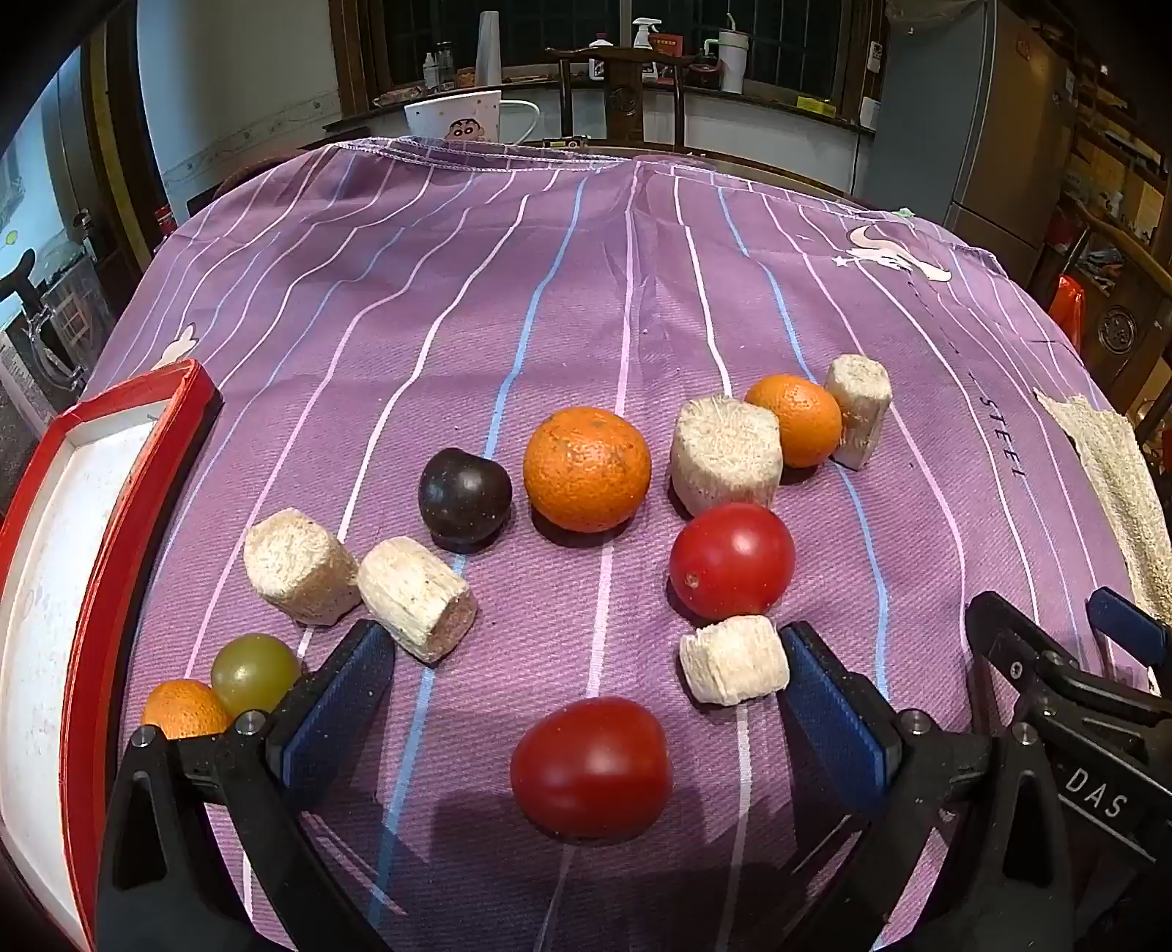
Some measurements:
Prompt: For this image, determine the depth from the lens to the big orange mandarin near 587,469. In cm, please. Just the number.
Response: 11.4

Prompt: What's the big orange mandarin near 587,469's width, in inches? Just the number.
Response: 1.4

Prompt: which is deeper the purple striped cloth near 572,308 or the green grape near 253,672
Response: purple striped cloth

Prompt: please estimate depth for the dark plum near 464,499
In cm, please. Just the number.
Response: 11.9

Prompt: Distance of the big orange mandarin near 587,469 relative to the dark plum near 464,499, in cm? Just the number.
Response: 3.4

